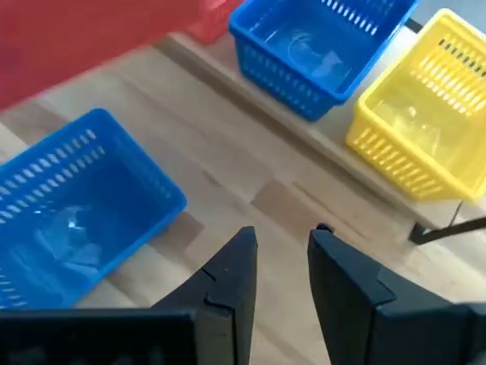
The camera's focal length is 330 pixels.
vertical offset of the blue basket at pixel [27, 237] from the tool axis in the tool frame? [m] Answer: Down 0.084 m.
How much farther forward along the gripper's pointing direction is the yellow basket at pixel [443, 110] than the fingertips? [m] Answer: 0.255 m.
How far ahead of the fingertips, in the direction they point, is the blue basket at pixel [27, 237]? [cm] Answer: 14.6 cm.
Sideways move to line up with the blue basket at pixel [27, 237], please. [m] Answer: Left 0.201 m.
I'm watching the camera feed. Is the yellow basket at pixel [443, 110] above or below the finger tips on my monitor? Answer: Above.
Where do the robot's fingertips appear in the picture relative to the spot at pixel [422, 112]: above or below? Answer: Below.
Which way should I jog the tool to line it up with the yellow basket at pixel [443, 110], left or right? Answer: Right.
